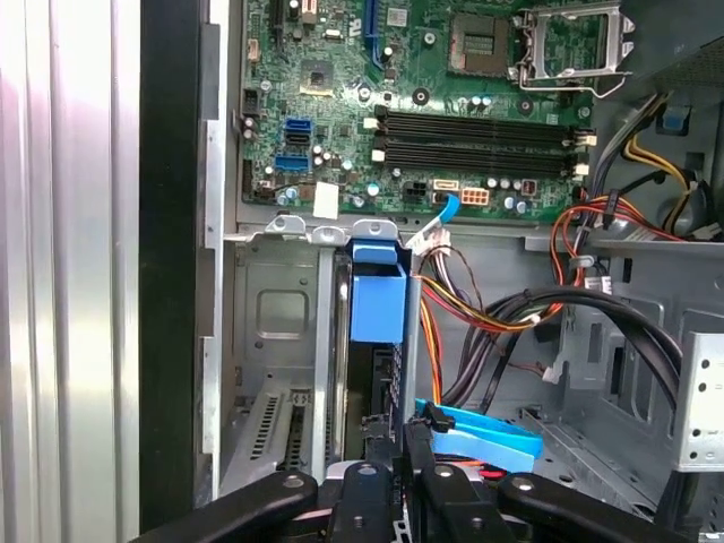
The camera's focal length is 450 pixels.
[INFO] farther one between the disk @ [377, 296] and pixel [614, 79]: Pixel [614, 79].
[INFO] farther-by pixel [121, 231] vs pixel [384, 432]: 0.135 m.
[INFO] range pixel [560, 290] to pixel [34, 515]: 0.409 m.
